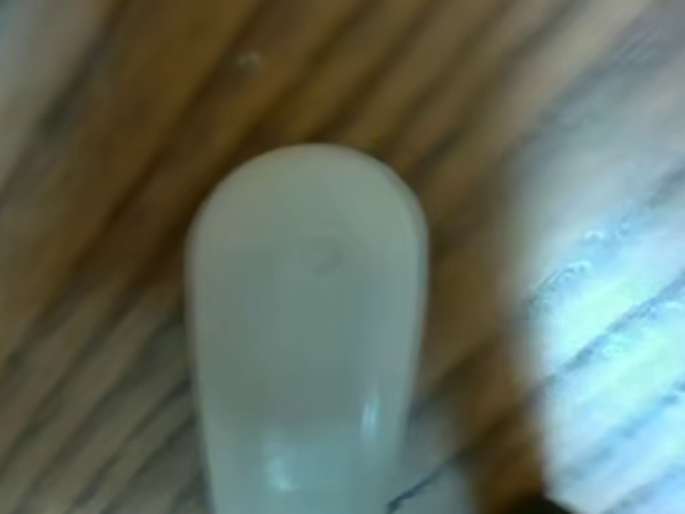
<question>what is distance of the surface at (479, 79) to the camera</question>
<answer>approx. 7.9 cm</answer>
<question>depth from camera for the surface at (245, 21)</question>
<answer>approx. 7.3 cm</answer>
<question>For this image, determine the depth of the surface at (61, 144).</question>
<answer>approx. 7.6 cm</answer>
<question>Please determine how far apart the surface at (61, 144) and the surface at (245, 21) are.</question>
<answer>approx. 2.1 cm</answer>
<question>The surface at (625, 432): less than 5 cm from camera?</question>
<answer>no</answer>
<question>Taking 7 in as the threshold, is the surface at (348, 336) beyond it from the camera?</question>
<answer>no</answer>
